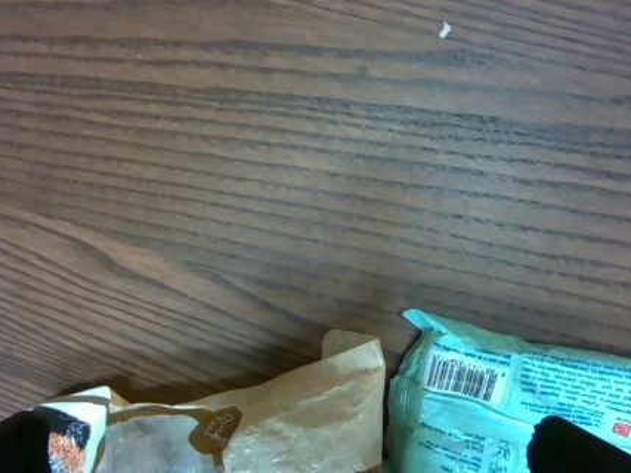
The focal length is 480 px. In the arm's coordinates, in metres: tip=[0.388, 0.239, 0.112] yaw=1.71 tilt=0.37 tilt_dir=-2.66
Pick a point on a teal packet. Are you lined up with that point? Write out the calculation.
Teal packet: pixel (481, 382)
Going straight down, the gripper lands at: (336, 321)
Offset right in the image: about 0.056 m
Offset up in the image: about -0.015 m
Image right, in the arm's axes = (cos(yaw), sin(yaw)) = (cos(1.71), sin(1.71)) = (-0.139, 0.990)
Image up, in the arm's axes = (-sin(yaw), cos(yaw)) = (-0.990, -0.139)
Move = offset right * image right + offset up * image up = 0.056 * (-0.139, 0.990) + (-0.015) * (-0.990, -0.139) = (0.007, 0.058) m
Target = tip + move = (0.388, 0.239) + (0.007, 0.058) = (0.395, 0.297) m
Length of the move = sqrt(0.007^2 + 0.058^2) = 0.058 m
Lined up (within 0.02 m)? 0.058 >= 0.02, so no
